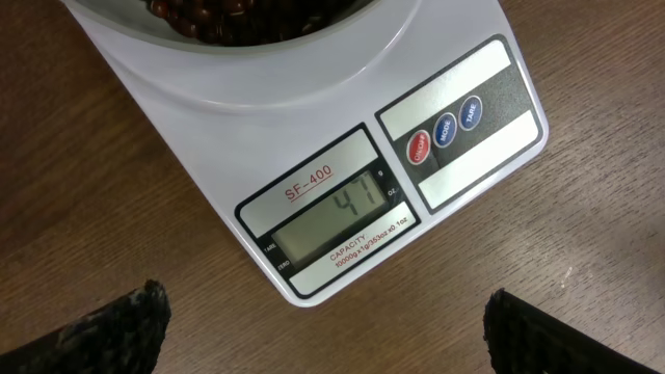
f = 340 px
### Need depth of the spot at (129, 113) from the camera. Report lengths in meters.
Looks like 0.155m.

### depth from camera for the spot at (617, 91)
Report lengths in meters.
Close to 0.182m.

### Could you estimate how far the spot at (244, 195) is from the camera, in meters?
Close to 0.143m.

### Tell me how far into the scene the spot at (491, 24) sits, measured from the camera. Report lengths in meters.
Its depth is about 0.147m.

